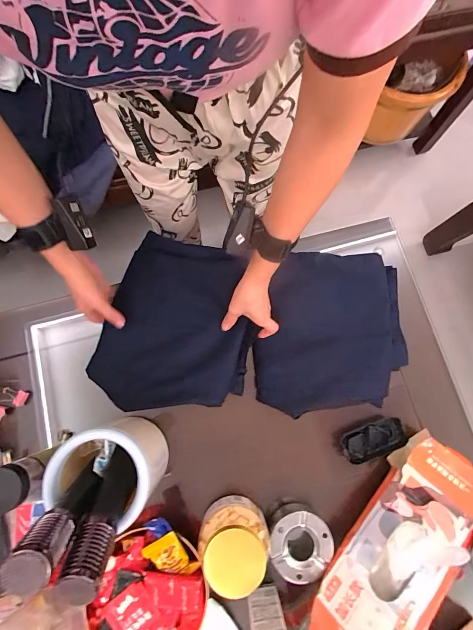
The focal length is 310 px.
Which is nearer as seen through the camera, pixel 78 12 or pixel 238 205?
pixel 78 12

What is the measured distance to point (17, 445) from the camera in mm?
547

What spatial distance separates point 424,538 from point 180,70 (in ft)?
2.06

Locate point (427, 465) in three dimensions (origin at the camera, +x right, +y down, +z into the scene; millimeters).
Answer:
(298, 236, 480)

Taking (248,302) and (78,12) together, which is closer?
(78,12)

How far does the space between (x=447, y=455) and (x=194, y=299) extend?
0.47 m

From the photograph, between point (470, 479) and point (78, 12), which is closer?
point (78, 12)

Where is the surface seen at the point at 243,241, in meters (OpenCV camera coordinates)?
(0.009, -0.098, 0.409)

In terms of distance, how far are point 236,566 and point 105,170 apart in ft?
2.96

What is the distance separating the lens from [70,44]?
0.685 ft

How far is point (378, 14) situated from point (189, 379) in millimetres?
460

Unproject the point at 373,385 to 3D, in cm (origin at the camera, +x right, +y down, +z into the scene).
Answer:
(23.3, 12.0, 52.2)

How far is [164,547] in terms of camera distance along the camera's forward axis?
45.3 cm

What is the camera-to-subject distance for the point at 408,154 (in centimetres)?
141.9

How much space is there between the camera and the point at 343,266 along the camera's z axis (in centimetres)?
53.7

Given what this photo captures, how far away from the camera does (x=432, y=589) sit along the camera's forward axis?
1.423ft

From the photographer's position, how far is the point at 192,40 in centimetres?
20.2

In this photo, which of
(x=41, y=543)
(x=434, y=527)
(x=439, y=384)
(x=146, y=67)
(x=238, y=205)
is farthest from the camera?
(x=439, y=384)

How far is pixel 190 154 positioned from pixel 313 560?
70.6 centimetres

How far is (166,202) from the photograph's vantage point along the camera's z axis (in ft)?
2.07

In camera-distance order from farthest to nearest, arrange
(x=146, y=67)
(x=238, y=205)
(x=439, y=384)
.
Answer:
1. (x=439, y=384)
2. (x=238, y=205)
3. (x=146, y=67)

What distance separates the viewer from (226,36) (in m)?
0.20

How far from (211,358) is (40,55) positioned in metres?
0.41
